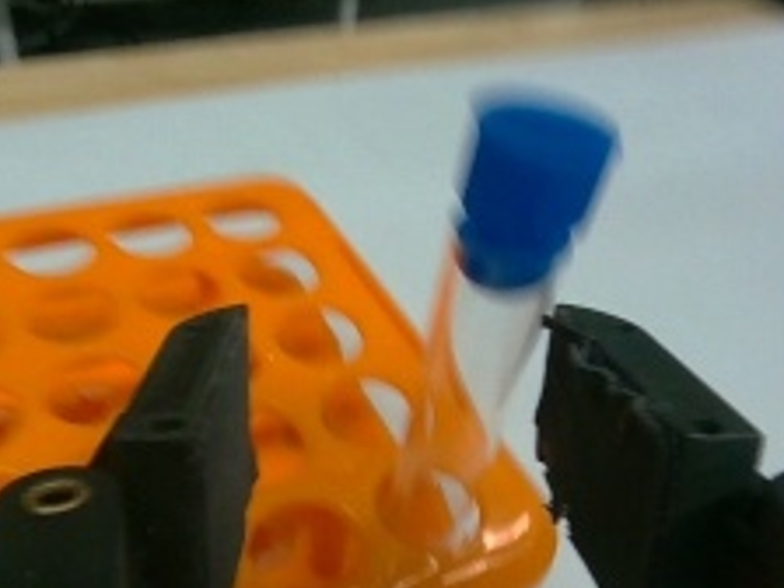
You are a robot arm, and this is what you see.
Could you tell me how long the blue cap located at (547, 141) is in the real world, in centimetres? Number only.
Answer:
2
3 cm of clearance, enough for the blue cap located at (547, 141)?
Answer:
Yes
